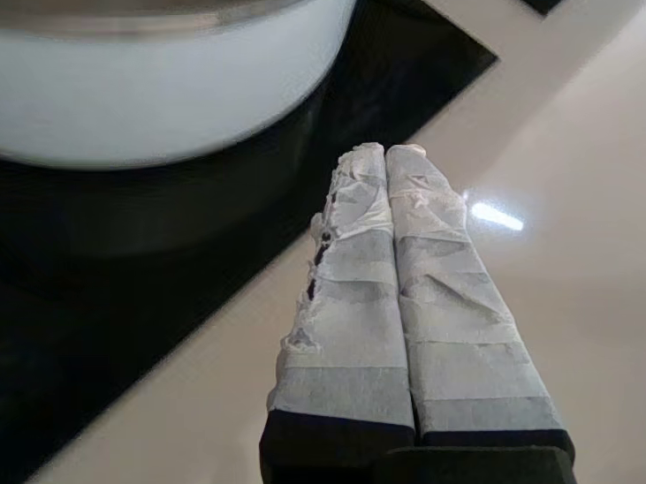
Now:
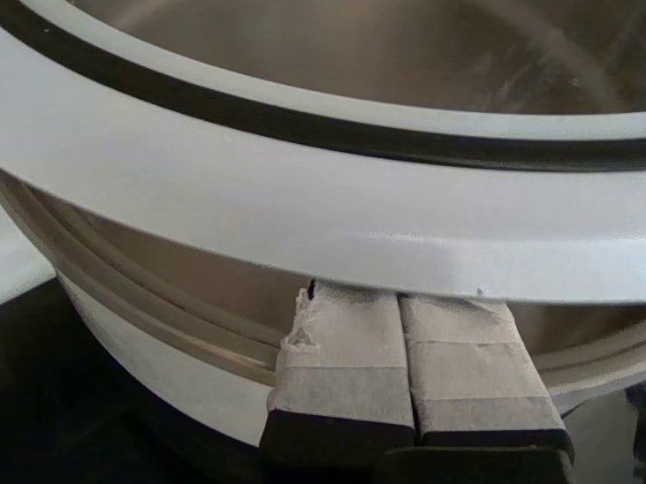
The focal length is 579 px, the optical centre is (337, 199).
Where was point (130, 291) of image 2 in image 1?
out of view
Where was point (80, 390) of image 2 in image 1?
out of view
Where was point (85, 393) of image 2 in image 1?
out of view
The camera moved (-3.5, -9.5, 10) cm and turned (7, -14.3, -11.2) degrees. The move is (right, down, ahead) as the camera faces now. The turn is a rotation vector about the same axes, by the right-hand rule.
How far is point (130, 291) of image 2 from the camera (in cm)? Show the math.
Same point in image 1: out of view, so can't triangulate
Estimated depth ≈ 13.6 cm
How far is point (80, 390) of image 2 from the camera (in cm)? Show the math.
Same point in image 1: out of view, so can't triangulate
Estimated depth ≈ 23.4 cm
